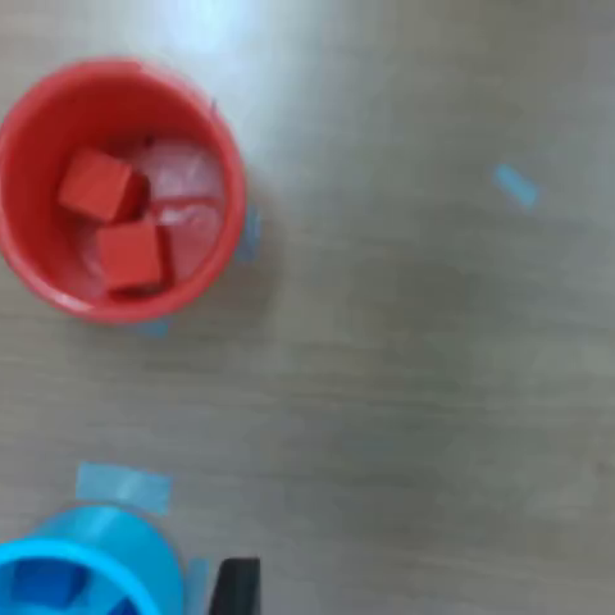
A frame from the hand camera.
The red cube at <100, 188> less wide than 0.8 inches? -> nope
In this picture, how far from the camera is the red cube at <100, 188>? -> 0.331 metres
